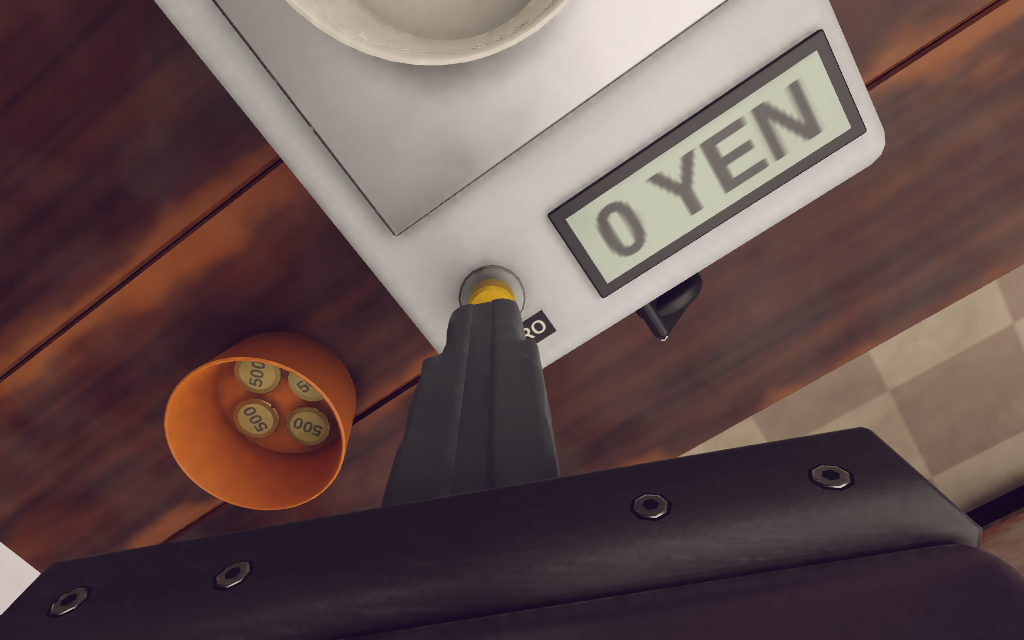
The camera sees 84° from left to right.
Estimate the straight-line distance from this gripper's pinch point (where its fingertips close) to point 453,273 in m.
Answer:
0.045

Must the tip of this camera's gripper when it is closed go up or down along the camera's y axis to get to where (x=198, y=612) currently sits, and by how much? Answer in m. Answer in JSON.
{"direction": "down", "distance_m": 0.028}

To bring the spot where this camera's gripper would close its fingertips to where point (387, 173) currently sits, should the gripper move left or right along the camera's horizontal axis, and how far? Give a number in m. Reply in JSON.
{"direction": "left", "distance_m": 0.037}

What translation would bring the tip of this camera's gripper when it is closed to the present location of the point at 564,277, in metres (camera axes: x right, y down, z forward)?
(0.027, -0.022, 0.037)

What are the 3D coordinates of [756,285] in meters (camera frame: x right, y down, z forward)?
(0.134, -0.019, 0.314)

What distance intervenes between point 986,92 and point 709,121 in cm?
18.8

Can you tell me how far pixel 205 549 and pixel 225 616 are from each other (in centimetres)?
1.4

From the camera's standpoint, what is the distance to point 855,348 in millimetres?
329

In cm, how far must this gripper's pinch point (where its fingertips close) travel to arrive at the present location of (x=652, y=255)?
7.4

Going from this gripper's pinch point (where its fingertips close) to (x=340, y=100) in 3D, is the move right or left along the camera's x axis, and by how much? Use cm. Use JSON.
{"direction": "left", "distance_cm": 5.0}

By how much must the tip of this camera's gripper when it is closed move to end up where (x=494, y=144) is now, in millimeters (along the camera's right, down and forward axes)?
(1, -66, 12)

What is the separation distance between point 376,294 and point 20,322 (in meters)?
0.196

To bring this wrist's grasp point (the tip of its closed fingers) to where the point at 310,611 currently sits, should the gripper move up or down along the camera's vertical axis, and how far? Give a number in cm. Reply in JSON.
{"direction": "down", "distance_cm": 2.6}

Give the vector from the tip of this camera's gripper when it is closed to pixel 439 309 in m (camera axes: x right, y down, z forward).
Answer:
(-0.022, -0.009, 0.040)

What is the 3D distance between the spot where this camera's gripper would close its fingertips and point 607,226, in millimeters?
64

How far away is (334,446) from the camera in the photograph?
332mm

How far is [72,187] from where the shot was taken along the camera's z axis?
0.947ft

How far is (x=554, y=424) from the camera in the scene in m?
0.343

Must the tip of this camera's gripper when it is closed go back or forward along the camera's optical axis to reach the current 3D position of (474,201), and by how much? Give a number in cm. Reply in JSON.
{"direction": "forward", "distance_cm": 2.5}

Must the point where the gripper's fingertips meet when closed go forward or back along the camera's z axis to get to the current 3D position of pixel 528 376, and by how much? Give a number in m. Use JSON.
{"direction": "back", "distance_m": 0.059}
